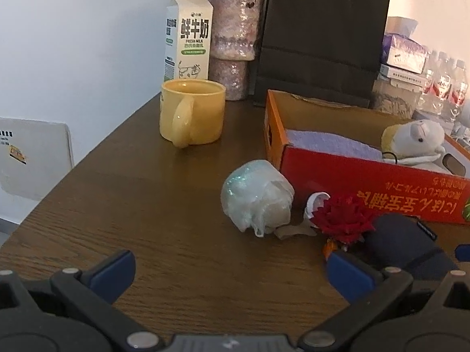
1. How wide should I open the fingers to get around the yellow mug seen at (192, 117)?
roughly 3.7 inches
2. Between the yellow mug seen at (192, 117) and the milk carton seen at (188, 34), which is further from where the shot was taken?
the milk carton
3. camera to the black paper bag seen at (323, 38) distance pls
roughly 22.1 inches
